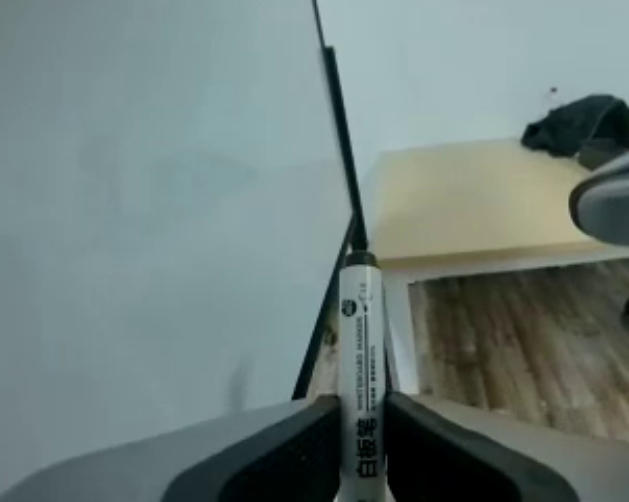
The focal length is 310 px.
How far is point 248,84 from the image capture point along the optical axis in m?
0.250

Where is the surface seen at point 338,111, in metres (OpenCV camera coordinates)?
(0.041, -0.255, 0.542)

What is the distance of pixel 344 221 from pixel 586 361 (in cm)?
120.5

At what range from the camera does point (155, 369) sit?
5.52 inches

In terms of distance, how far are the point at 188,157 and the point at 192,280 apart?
7.2 cm

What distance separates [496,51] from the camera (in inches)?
42.93

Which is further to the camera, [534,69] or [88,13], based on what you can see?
[534,69]

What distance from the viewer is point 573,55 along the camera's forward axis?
986mm

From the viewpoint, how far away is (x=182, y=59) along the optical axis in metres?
0.170

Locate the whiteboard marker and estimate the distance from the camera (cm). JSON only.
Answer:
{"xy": [357, 407], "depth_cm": 10.9}

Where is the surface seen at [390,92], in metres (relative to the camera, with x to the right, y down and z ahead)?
(0.335, -0.721, 1.305)

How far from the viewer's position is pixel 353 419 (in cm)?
10.7

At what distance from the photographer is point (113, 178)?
128 mm

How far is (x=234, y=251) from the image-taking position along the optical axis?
0.219 m

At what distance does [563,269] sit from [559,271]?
3.8 centimetres

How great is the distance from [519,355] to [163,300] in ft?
4.517

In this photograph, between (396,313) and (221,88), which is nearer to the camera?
(221,88)

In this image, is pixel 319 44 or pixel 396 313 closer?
pixel 319 44
